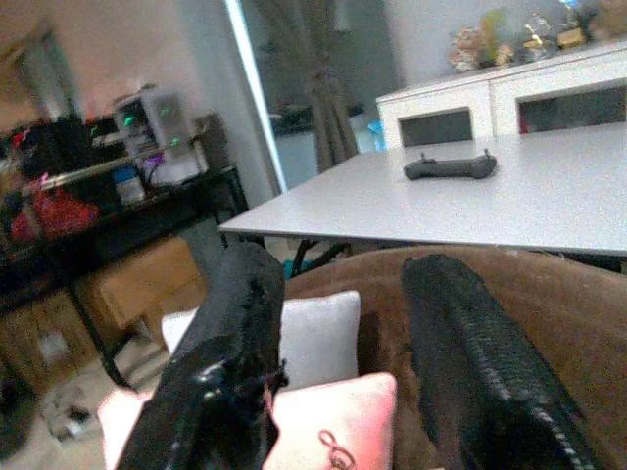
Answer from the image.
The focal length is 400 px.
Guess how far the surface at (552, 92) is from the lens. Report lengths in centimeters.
95.2

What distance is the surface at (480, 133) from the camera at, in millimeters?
1107

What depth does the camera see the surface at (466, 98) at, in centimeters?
108.7

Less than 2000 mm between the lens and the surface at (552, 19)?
Yes

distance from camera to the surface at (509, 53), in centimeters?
116.7

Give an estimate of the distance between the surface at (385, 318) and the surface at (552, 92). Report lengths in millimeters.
773

